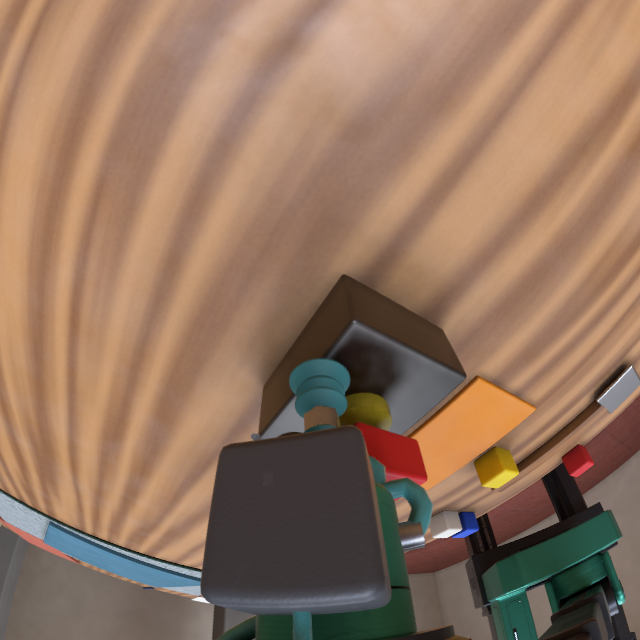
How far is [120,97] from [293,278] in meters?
0.120

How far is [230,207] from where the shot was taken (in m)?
0.136

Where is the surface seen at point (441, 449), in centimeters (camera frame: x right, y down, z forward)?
(10.1, 10.8, 24.7)

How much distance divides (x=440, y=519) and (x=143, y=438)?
1.148 feet

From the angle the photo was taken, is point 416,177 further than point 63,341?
No

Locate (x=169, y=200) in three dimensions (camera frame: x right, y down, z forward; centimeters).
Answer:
(-6.8, -5.4, 13.1)

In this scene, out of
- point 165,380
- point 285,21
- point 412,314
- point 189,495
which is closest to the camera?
point 285,21

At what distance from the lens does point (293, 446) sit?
62mm

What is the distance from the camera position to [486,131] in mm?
118

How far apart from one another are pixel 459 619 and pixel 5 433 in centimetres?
579.0

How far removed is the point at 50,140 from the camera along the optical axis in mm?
105

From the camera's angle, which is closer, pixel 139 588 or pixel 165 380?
pixel 165 380

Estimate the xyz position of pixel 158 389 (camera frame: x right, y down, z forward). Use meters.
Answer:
(-0.108, 0.047, 0.199)

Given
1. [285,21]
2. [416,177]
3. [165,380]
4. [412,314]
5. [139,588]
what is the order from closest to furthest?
[285,21] < [416,177] < [412,314] < [165,380] < [139,588]

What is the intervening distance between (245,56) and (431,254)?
0.404ft

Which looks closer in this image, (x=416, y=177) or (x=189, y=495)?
(x=416, y=177)

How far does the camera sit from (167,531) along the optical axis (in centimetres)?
37.6

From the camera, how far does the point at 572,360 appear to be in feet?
0.673

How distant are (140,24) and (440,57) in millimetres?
127

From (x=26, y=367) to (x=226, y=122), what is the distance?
0.239 meters

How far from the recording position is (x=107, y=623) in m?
1.692

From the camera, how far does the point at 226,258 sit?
150 millimetres

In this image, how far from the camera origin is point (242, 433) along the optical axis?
22.8 cm
